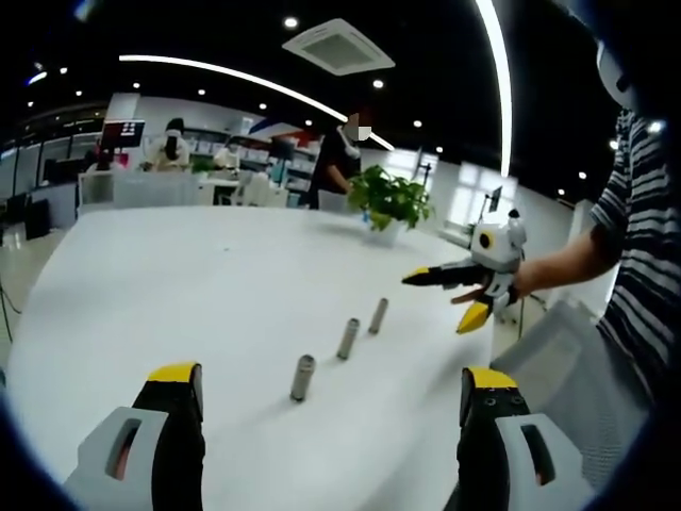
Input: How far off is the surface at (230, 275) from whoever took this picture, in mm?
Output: 394 mm
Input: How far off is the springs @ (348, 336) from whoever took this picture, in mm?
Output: 252 mm
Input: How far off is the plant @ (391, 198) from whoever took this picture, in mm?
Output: 877 mm
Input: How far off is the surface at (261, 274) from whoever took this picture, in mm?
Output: 433 mm
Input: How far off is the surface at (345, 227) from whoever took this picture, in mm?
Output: 1156 mm
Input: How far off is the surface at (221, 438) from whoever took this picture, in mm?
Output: 125 mm
